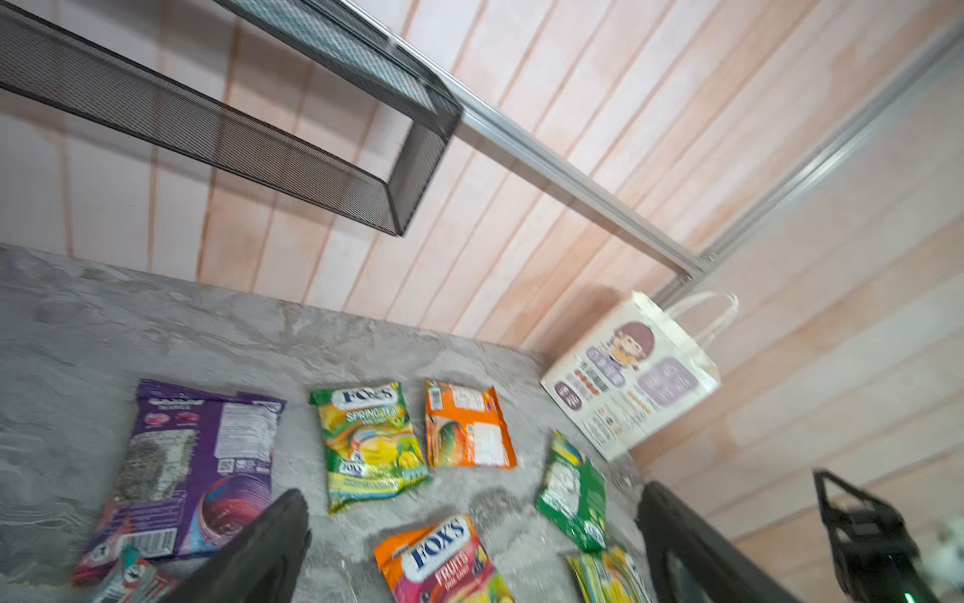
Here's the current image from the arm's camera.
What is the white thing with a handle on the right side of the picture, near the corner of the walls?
A white bag with a cartoon character printed on it
Compute the lateral displacement of the purple pouch at x=194, y=465 from the center of the fingertips.
26.2 centimeters left.
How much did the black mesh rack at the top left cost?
The photo doesn't show its price.
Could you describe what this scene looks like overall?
Several colourful printed packets lie spread out on a grey, marble-patterned surface, with a white printed carrier standing near a corner. Behind them are pale pinkish, wood-look panels with a metal rail, and a black mesh rack hangs at the upper left. Dark, blurry gripper fingers poke in along the bottom edge.
